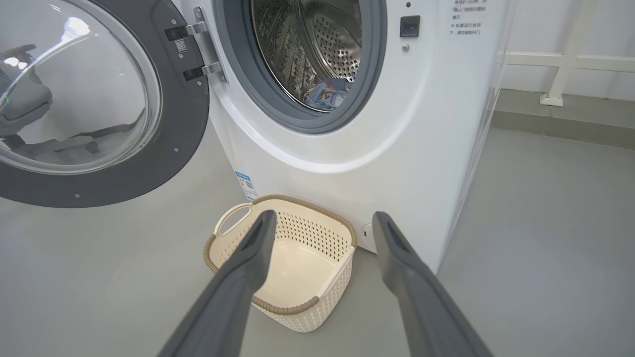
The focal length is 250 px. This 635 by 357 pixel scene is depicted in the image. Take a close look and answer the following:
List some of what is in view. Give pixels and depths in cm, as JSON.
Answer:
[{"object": "white railing", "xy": [560, 64], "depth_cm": 73.1}, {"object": "basket", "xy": [283, 263], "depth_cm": 59.0}, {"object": "clothes", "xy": [328, 94], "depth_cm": 54.2}]

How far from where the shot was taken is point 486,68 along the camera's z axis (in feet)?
0.78

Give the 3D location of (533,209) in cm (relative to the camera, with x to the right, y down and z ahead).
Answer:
(52.8, 7.4, 57.0)

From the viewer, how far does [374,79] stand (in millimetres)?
335

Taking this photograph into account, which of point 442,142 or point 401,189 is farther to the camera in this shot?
point 401,189

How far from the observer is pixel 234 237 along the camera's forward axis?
1.795ft

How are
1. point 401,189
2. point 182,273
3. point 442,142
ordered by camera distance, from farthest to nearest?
point 182,273, point 401,189, point 442,142

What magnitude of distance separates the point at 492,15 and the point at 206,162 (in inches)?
41.54

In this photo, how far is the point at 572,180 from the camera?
24.24 inches

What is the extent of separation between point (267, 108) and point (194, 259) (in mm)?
449

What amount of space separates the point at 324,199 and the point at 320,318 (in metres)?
0.23

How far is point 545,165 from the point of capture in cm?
67.5

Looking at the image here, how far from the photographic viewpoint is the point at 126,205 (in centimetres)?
91.7

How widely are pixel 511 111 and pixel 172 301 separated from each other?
1.14 m

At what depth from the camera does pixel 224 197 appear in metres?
0.83

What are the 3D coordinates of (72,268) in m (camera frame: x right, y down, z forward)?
(-0.722, 0.268, 0.696)

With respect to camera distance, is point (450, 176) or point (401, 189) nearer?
point (450, 176)

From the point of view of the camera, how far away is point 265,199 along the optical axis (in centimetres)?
58.0
